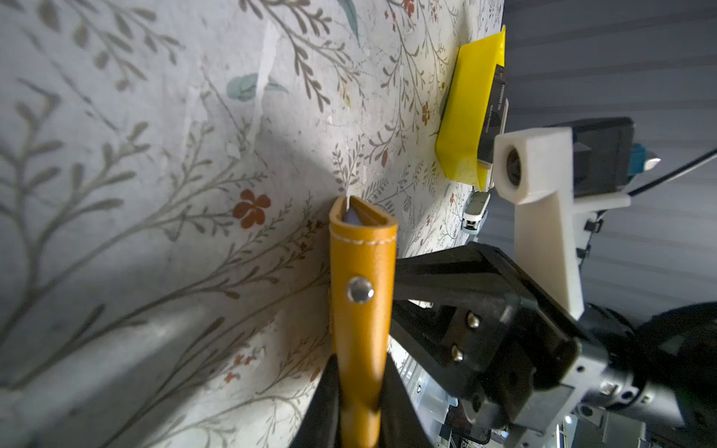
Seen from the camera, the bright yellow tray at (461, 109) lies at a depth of 9.5 in.
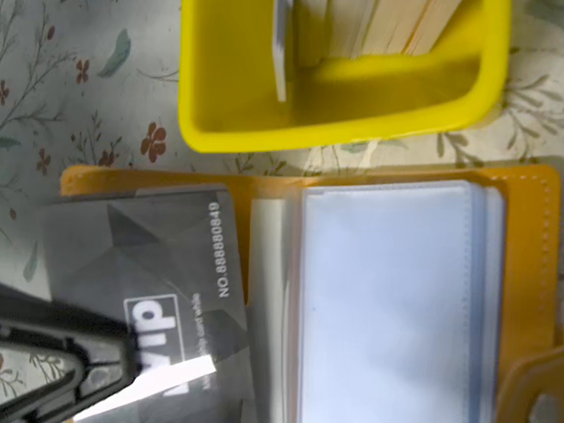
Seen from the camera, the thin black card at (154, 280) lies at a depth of 5.6 in.
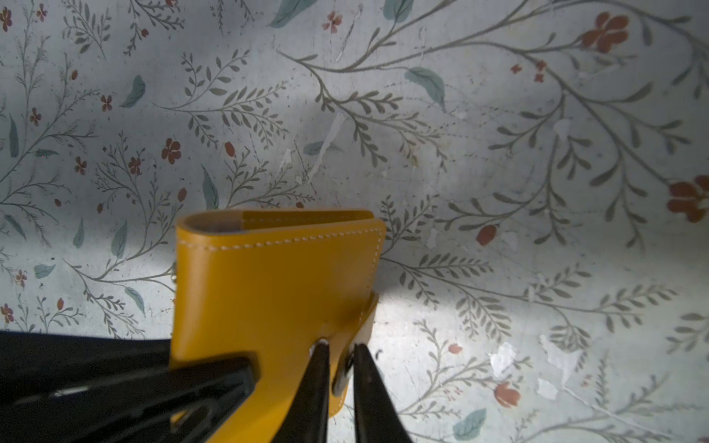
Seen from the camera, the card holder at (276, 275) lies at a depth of 3.2 in.
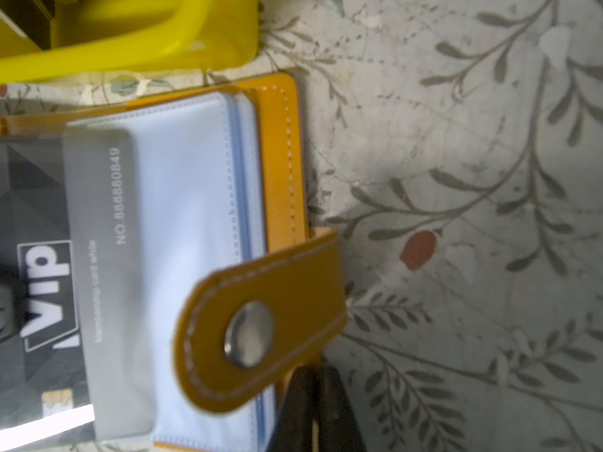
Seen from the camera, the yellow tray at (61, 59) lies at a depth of 2.7 in.
